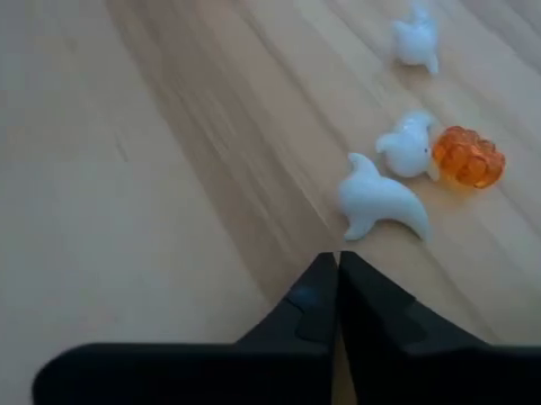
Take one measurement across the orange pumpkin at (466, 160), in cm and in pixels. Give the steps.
True span ≈ 2.4 cm
Opposite edges: (436, 141), (498, 180)
Span in pixels = √((498 − 436)² + (180 − 141)²) = 73 px
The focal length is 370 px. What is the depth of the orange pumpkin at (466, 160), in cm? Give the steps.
Depth = focal length × true span ÷ span in pixels = 370 × 2.4 ÷ 73 = 12.2 cm
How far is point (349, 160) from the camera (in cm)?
13.0
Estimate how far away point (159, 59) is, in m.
0.144
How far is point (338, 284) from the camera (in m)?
0.087
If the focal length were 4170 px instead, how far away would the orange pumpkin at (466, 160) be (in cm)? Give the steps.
Depth = focal length × true span ÷ span in pixels = 4170 × 2.4 ÷ 73 = 137.1 cm
